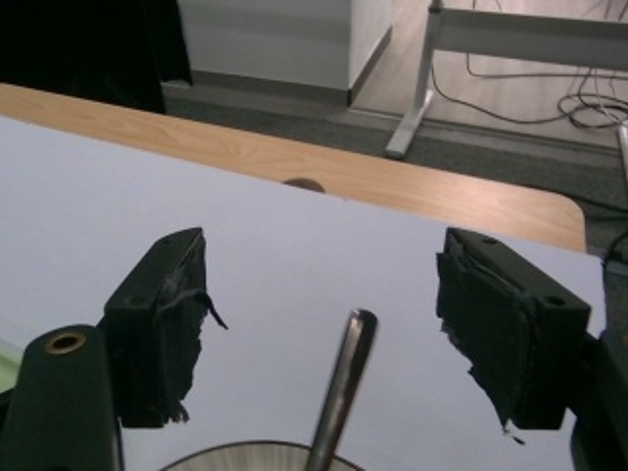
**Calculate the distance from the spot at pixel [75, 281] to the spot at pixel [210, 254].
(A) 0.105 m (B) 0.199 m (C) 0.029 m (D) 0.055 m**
(A)

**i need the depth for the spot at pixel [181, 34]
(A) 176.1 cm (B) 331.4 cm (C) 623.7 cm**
(A)

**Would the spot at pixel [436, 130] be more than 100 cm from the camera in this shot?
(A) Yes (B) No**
(A)

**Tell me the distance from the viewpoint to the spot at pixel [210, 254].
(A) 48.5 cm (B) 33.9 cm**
(B)

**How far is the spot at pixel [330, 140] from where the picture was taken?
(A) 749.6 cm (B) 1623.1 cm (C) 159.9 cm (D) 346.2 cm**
(C)

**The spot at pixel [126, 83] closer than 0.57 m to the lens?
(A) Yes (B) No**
(B)

